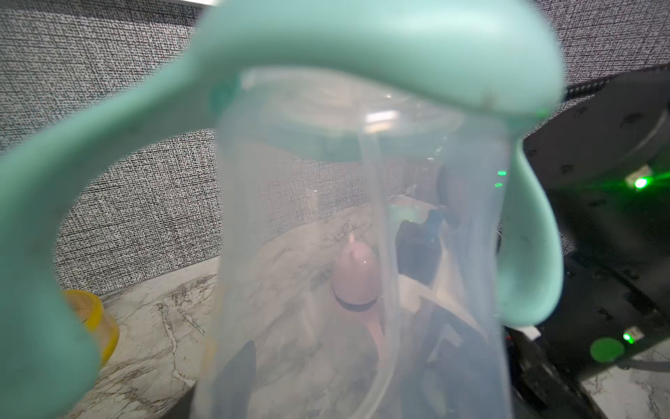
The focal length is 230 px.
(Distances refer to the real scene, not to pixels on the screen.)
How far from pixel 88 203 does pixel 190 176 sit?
6.51 inches

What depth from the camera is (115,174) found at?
0.43 metres

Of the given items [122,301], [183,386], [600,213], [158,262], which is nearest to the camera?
[600,213]

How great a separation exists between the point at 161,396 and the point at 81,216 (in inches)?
13.58

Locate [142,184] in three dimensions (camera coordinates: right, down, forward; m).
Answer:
(-0.393, -0.053, 0.459)

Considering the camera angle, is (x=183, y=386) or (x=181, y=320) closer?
(x=183, y=386)

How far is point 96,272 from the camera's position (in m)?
0.45

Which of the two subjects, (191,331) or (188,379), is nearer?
(188,379)

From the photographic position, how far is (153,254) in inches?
19.44

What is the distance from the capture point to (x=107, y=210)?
0.44 m

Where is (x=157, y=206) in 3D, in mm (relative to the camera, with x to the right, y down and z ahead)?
(-382, -12, 481)

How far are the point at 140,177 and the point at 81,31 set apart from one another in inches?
8.55

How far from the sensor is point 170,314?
39.9 centimetres

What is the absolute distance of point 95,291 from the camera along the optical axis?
1.472 feet

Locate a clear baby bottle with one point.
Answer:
(326, 235)

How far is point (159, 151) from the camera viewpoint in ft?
1.52

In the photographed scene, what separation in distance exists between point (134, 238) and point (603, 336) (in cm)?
66.1

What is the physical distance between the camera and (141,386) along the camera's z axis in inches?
12.04
